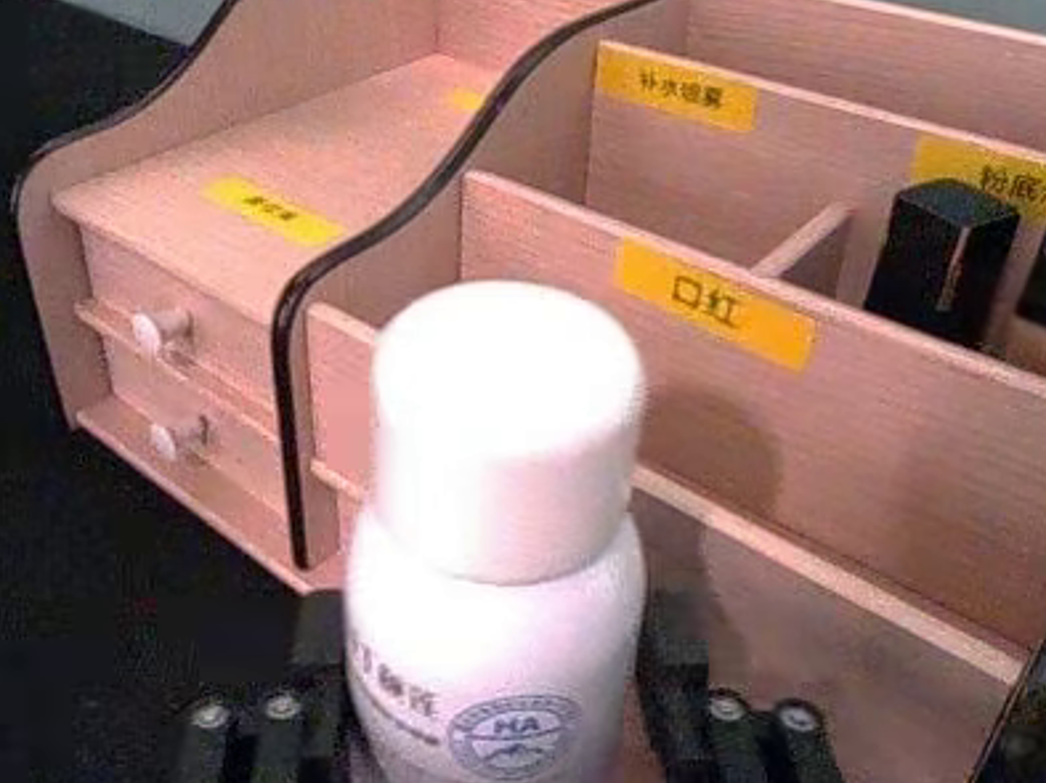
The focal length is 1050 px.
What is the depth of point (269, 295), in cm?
26.3
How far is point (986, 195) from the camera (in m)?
0.23
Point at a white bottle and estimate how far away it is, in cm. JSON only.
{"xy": [497, 553], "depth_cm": 12.4}
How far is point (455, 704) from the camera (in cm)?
13.1
